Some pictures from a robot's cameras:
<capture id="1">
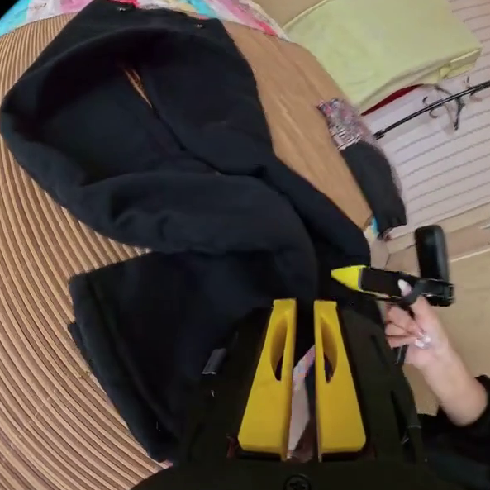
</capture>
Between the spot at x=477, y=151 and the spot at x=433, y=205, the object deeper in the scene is the spot at x=433, y=205.
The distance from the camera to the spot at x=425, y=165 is six feet.
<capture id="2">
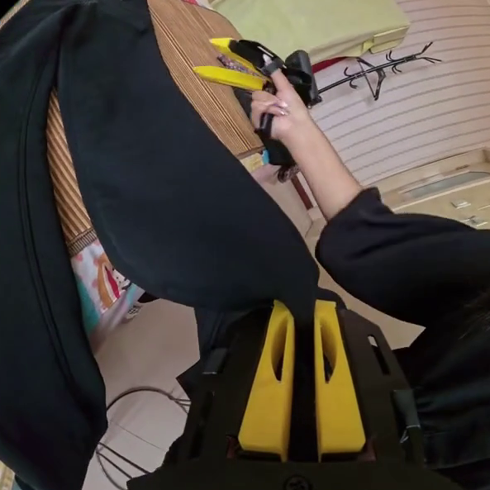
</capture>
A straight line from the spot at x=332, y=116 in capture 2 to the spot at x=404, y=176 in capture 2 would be three feet long.
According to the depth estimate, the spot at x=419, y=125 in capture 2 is six feet from the camera.
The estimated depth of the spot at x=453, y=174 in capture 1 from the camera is five feet.
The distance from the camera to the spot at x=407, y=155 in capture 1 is six feet.
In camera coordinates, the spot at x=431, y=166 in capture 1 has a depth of six feet.
